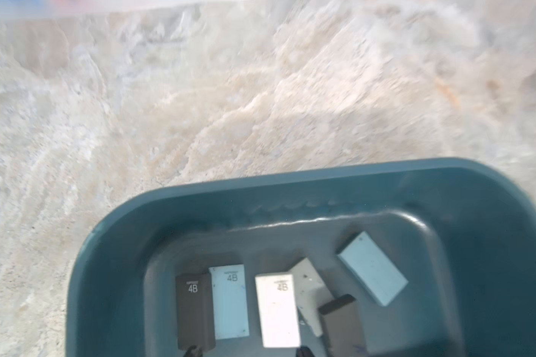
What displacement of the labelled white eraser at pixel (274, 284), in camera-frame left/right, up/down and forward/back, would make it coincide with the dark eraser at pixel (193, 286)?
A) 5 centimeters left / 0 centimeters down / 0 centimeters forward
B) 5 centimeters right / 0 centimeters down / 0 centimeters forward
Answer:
A) 5 centimeters left / 0 centimeters down / 0 centimeters forward
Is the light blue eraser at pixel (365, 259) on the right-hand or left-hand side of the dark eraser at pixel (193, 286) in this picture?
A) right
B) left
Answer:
A) right
